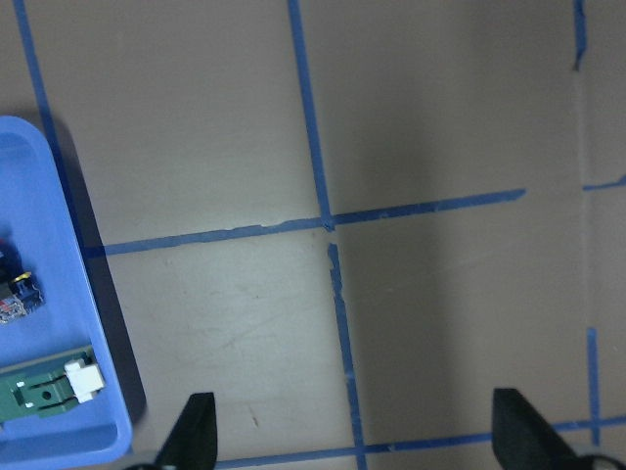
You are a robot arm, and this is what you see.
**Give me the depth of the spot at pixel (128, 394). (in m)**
0.461 meters

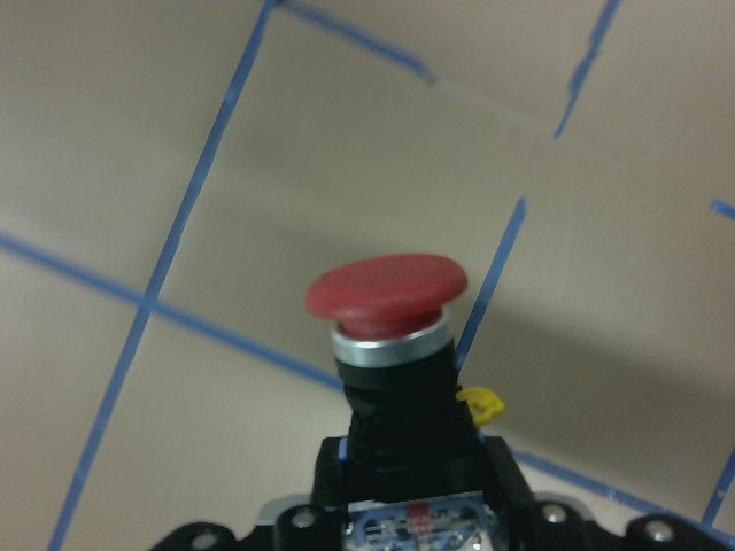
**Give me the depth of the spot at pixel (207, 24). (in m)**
0.400 meters

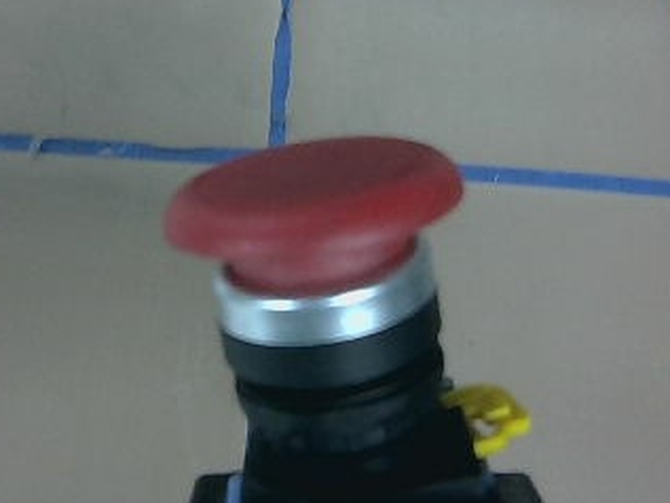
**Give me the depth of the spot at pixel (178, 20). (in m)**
0.552 meters

